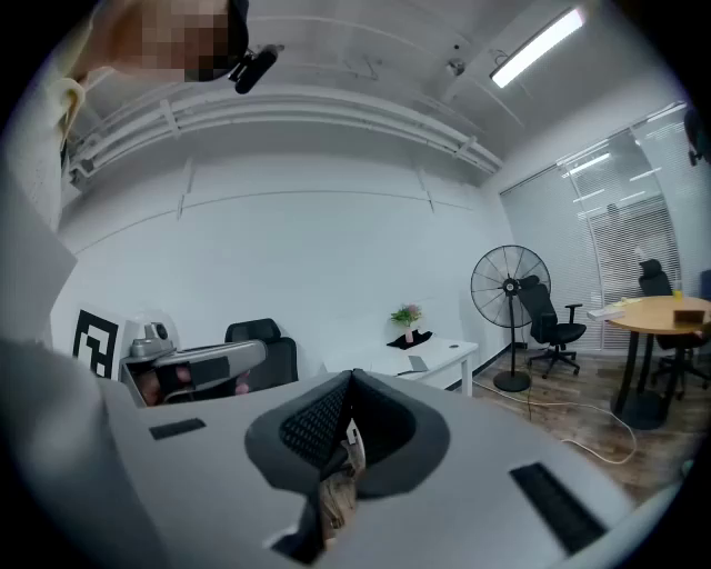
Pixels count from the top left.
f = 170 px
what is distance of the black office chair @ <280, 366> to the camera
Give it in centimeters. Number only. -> 97.0
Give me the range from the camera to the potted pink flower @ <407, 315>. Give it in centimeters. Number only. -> 126.5
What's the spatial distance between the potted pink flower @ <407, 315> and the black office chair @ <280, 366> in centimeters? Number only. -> 97.2
